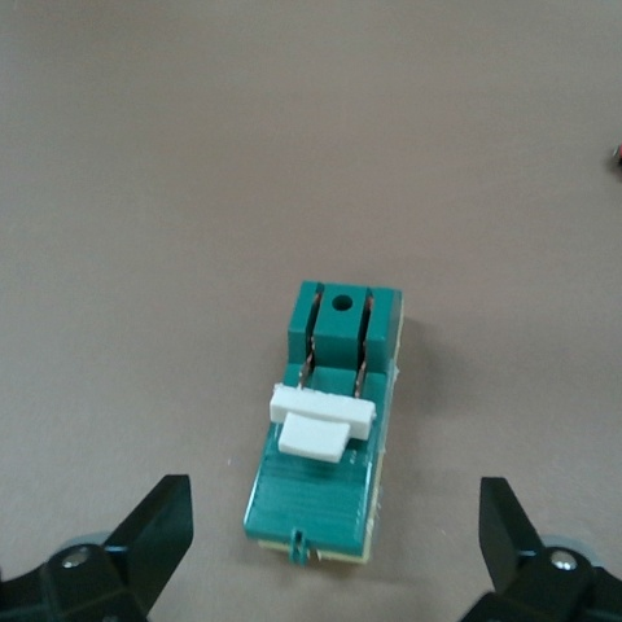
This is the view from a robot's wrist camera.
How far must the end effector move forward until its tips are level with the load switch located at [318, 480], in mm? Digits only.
19
